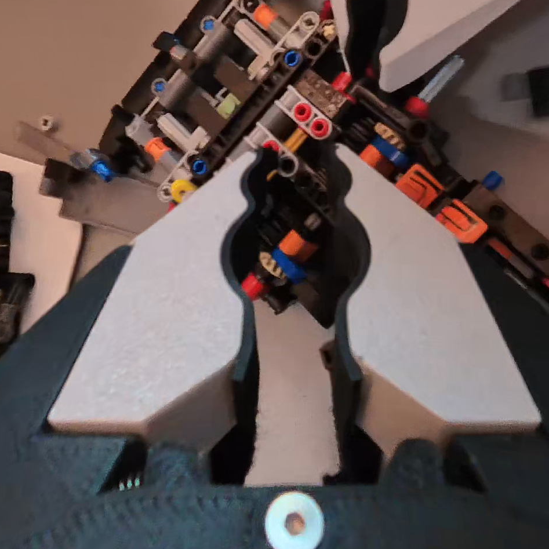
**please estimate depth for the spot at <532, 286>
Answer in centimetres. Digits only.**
13.8

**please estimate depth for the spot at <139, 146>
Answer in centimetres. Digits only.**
19.4

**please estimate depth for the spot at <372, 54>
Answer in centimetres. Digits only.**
13.3

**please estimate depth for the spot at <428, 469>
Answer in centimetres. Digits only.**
6.1

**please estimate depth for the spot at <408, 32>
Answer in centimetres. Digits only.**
10.7

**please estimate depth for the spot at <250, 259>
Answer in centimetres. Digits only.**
10.8

